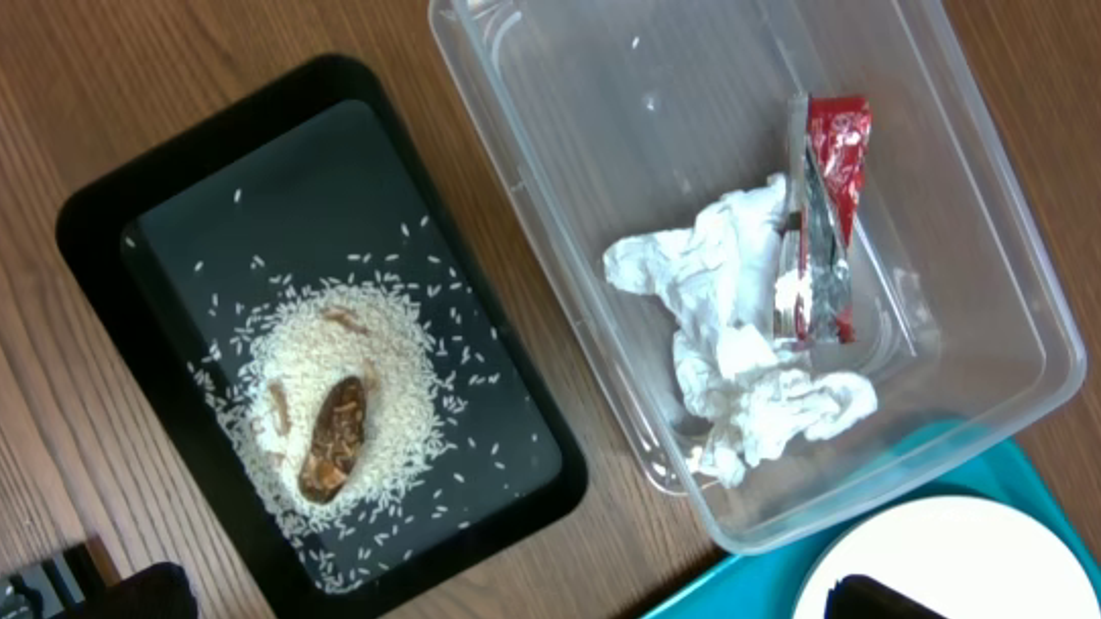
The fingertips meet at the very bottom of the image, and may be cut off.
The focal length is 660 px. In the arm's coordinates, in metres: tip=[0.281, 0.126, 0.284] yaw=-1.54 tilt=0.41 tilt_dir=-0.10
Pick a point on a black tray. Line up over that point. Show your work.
Black tray: pixel (304, 149)
Where the gripper would land: (482, 401)
Gap right in the image ≈ -0.100 m
Gap up in the image ≈ 0.142 m
Image right, in the arm's axes = (cos(yaw), sin(yaw)) = (cos(-1.54), sin(-1.54)) = (0.031, -1.000)
Image up, in the arm's axes = (-sin(yaw), cos(yaw)) = (1.000, 0.031)
Move = gap right × image right + gap up × image up = -0.100 × (0.031, -1.000) + 0.142 × (1.000, 0.031) = (0.139, 0.104) m
Goal = tip + move = (0.281, 0.126) + (0.139, 0.104) = (0.420, 0.230) m
Distance to move = √(0.139² + 0.104²) = 0.174 m
Lined up before moving (within 0.02 m)? 0.174 ≥ 0.02, so no
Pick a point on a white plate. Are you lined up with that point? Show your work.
White plate: pixel (955, 550)
Where the gripper would land: (482, 401)
Gap right in the image ≈ 0.283 m
Gap up in the image ≈ -0.088 m
Image right, in the arm's axes = (cos(yaw), sin(yaw)) = (cos(-1.54), sin(-1.54)) = (0.031, -1.000)
Image up, in the arm's axes = (-sin(yaw), cos(yaw)) = (1.000, 0.031)
Move = gap right × image right + gap up × image up = 0.283 × (0.031, -1.000) + (-0.088) × (1.000, 0.031) = (-0.079, -0.286) m
Goal = tip + move = (0.281, 0.126) + (-0.079, -0.286) = (0.202, -0.160) m
Distance to move = √((-0.079)² + (-0.286)²) = 0.297 m
Lined up (within 0.02 m)? 0.297 ≥ 0.02, so no
